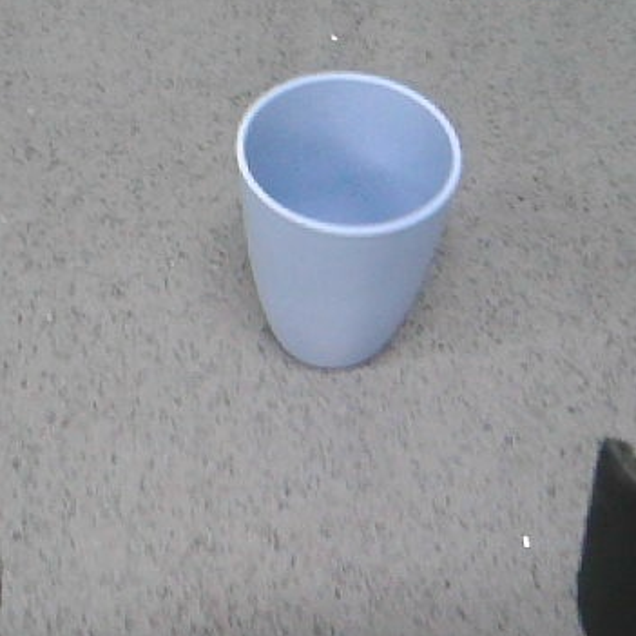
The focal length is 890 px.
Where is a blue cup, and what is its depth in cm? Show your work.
Location: (350, 158)
Endpoints: (340, 73), (370, 356)
Apparent size = sqrt((370 - 340)^2 + (356 - 73)^2) = 285 px
Real size: about 11.4 cm
Distance = focal length * real size / apparent size = 890 * 11.4 / 285 = 35.6 cm
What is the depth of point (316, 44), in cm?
50.2
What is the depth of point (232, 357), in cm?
38.2
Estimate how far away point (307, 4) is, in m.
0.52
